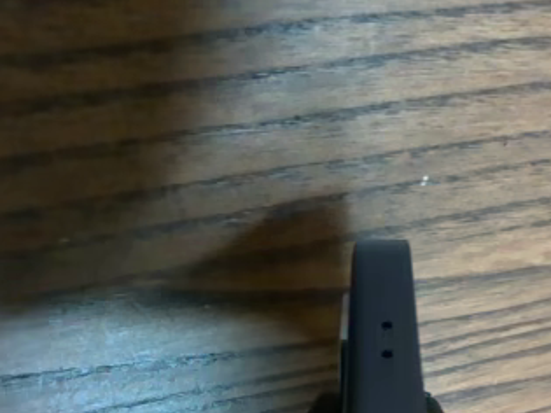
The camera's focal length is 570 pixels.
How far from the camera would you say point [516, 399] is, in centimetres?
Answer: I'd estimate 12.7 centimetres.
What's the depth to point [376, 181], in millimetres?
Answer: Around 96 millimetres.
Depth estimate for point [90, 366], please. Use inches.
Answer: Looks like 3.9 inches.
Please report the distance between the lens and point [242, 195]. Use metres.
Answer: The camera is 0.093 metres from point [242, 195].
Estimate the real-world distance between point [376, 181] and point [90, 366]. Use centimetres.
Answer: Looks like 5.6 centimetres.
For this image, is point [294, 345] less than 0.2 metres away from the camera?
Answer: Yep.
